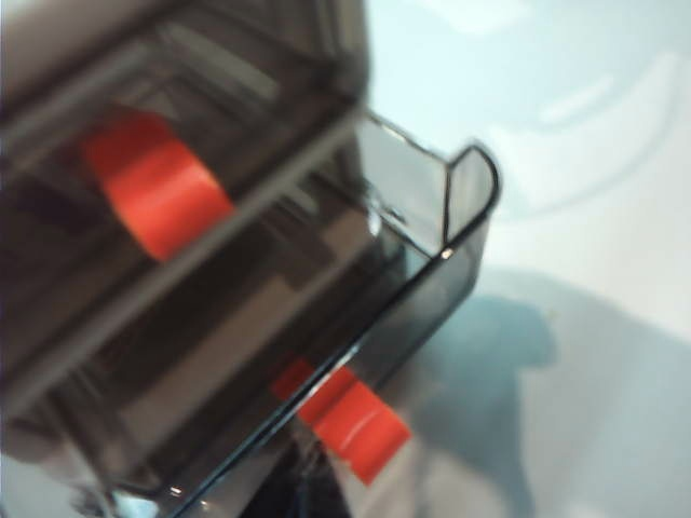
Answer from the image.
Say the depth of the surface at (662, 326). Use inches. 7.5 inches.
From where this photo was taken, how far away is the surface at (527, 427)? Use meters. 0.177 meters.
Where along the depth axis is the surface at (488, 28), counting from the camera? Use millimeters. 301 millimeters.
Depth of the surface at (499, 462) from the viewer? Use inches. 6.8 inches.
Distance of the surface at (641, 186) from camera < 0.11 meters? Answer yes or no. No.
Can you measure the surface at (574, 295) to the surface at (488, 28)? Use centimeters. 18.5 centimeters.
